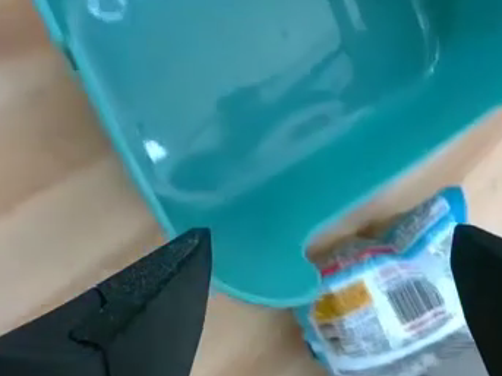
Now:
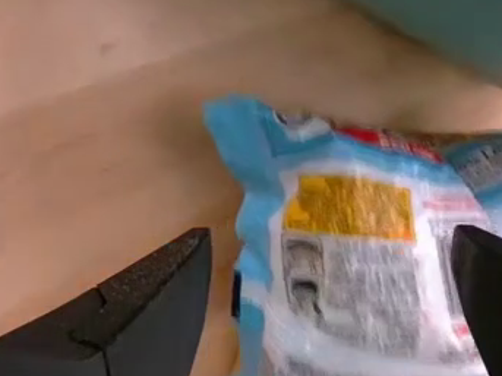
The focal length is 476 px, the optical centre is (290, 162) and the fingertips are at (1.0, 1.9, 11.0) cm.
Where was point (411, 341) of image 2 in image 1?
[386, 344]
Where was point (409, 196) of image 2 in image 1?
[363, 282]
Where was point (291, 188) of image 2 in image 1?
[312, 305]
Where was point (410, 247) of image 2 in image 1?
[371, 306]
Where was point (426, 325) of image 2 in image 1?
[389, 336]
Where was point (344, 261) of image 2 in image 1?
[343, 325]
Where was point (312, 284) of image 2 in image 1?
[336, 338]
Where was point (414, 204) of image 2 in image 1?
[367, 284]
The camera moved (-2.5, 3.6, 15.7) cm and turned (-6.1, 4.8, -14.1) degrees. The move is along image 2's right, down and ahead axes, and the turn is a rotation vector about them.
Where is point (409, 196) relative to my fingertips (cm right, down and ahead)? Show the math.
Same point in image 1: (363, 282)
Lens distortion: small
Corrected for the turn = (363, 282) rotated by (6.1, -4.8, 14.1) degrees = (297, 238)
Shift in x = 297 - 409 = -112 px
Pixels from centre = 297 - 290 = 7 px
Depth = (focal length * move right - pixels from centre * move ahead) / shift = (476 * (-2.5) - 7 * 15.7) / (-112) = (-1190 - 109.9) / (-112) = -1299.9 / (-112) = 11.6 cm
Right of the camera = (x - centre x) * depth / focal length = (409 - 290) * 11.6 / 476 = 2.9 cm
Down from the camera = (y - centre y) * depth / focal length = (196 - 162) * 11.6 / 476 = 0.8 cm
From the fingertips = (right, down, depth) - fingertips = (2.9, 0.8, 11.6) - (1.0, 1.9, 11.0) = (1.9, -1.1, 0.6) cm
Is that point where the fingertips would close? maybe
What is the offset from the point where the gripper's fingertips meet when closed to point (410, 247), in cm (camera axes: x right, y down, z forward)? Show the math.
Same point in image 1: (371, 306)
Lens distortion: small
Corrected for the turn = (371, 306) rotated by (6.1, -4.8, 14.1) degrees = (299, 262)
Shift in x = 299 - 410 = -111 px
Pixels from centre = 299 - 290 = 9 px
Depth = (focal length * move right - pixels from centre * move ahead) / shift = (476 * (-2.5) - 9 * 15.7) / (-111) = (-1190 - 141.3) / (-111) = -1331.3 / (-111) = 12.0 cm
Right of the camera = (x - centre x) * depth / focal length = (410 - 290) * 12.0 / 476 = 3.0 cm
Down from the camera = (y - centre y) * depth / focal length = (247 - 162) * 12.0 / 476 = 2.1 cm
From the fingertips = (right, down, depth) - fingertips = (3.0, 2.1, 12.0) - (1.0, 1.9, 11.0) = (2.0, 0.2, 1.0) cm
Is that point where the fingertips would close? maybe
